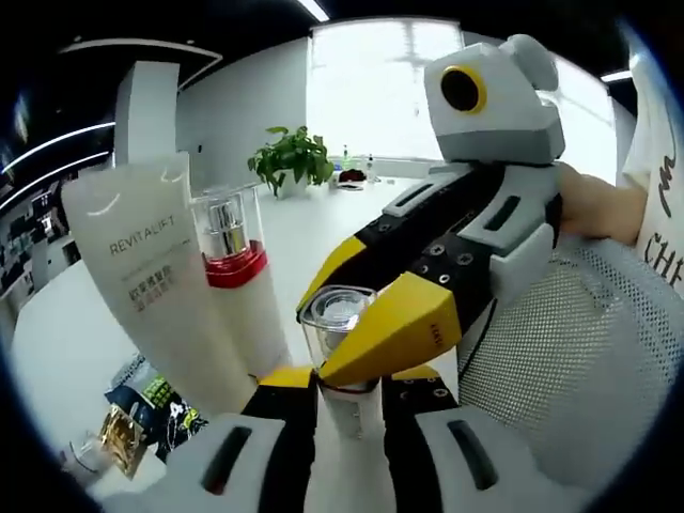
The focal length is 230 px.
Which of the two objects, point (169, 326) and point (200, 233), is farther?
point (200, 233)

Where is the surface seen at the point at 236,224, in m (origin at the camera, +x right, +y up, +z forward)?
(-0.057, 0.016, 0.106)

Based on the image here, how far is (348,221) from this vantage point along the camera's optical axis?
23.88 inches

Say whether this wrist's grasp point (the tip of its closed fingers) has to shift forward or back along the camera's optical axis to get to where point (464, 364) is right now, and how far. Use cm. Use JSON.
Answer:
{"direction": "forward", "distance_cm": 6.2}

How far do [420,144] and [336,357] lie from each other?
2.41m

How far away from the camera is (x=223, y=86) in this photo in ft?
6.86

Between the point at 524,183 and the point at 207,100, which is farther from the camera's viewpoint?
the point at 207,100

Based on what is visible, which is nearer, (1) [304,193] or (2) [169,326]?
(2) [169,326]

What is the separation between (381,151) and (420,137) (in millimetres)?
447

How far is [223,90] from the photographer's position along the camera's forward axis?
83.36 inches

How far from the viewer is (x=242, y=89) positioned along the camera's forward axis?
2085 mm

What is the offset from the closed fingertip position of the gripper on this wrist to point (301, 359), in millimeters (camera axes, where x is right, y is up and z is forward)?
(-41, -50, 76)

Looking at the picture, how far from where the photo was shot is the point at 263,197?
3.235ft

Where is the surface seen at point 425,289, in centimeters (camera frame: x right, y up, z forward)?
(2.3, -1.0, 6.4)

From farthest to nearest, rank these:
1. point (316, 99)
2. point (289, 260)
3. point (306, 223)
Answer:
point (316, 99)
point (306, 223)
point (289, 260)

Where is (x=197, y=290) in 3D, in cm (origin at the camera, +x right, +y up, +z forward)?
(-6.7, -1.5, 8.4)

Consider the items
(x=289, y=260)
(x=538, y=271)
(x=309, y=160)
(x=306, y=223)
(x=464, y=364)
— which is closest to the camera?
(x=538, y=271)

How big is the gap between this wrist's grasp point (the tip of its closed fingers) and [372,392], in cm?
3.9

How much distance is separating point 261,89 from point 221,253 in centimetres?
298.4

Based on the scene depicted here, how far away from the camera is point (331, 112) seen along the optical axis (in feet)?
6.89

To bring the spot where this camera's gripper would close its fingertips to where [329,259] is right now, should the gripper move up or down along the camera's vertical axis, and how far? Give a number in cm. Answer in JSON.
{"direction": "up", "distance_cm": 4.9}

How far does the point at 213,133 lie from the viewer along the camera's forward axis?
2388mm

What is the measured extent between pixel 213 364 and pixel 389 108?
248.5 centimetres

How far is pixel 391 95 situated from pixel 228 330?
98.72 inches

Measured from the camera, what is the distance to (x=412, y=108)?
1.89 meters

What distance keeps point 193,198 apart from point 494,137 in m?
0.14

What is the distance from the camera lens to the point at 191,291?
0.08m
